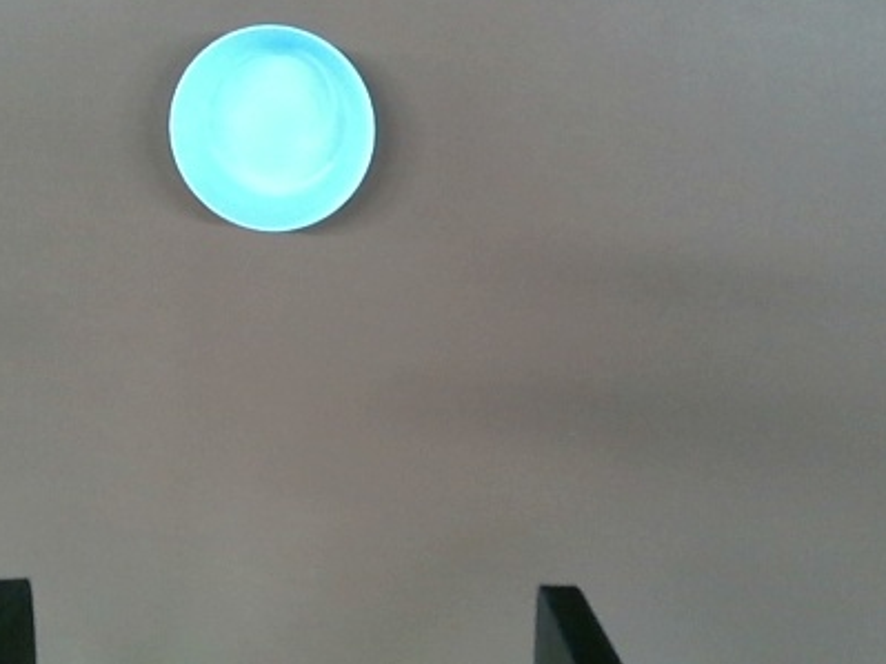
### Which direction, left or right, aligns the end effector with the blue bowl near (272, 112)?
Left.

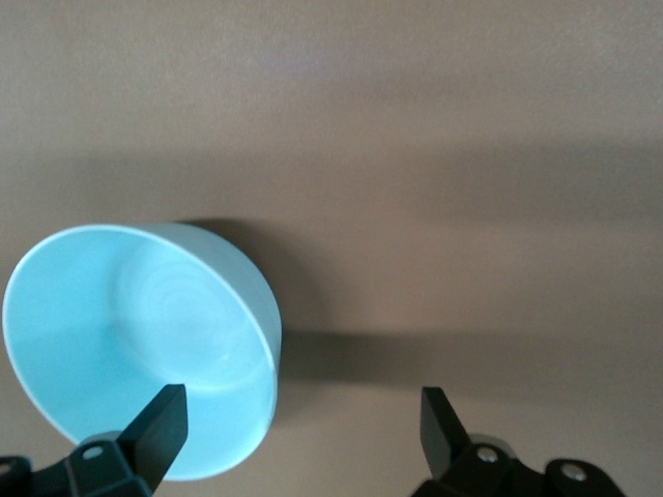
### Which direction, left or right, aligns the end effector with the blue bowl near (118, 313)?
Left.

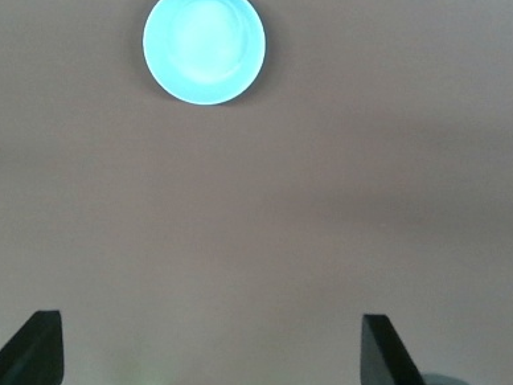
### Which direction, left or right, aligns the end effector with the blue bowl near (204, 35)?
Left.

